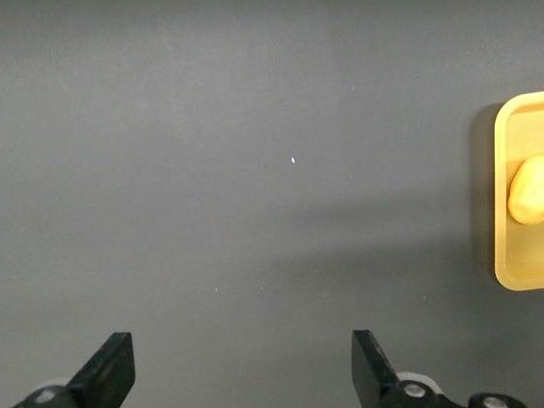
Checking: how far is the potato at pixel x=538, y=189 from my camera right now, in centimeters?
I'd estimate 47 centimeters.
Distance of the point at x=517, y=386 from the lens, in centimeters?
Close to 57 centimeters.
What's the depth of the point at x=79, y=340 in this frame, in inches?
I'd say 22 inches.
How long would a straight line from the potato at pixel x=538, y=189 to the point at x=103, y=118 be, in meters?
That's roughly 0.57 meters.
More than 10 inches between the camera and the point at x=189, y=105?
yes
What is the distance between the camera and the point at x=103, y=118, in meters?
Estimated at 0.51 meters.
